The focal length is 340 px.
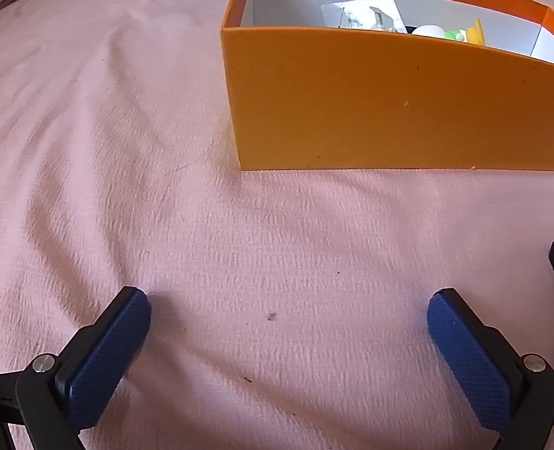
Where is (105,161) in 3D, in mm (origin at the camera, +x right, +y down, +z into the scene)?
(-80, -28, 139)

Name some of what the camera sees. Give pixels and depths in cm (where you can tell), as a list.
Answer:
- orange box (425, 105): 11.2 cm
- clear packet (362, 15)

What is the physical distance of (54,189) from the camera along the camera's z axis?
129mm

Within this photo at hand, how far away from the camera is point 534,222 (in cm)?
12.2

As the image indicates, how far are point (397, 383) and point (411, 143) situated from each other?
9.3cm

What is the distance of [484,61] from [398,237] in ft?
0.24

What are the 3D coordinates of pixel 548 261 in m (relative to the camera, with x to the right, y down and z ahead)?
(0.118, 0.019, 0.110)

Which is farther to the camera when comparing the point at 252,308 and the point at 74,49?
the point at 74,49

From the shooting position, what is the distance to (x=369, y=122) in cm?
12.0

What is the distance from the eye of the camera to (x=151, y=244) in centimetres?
11.9

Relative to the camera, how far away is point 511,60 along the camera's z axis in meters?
0.09

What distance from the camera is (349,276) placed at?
0.11 m

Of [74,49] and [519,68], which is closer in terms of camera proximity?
[519,68]

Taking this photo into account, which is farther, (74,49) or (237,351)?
(74,49)

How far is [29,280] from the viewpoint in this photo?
0.10 meters

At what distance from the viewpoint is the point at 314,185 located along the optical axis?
136 mm

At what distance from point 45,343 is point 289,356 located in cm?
8.4

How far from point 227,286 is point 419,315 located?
0.07m
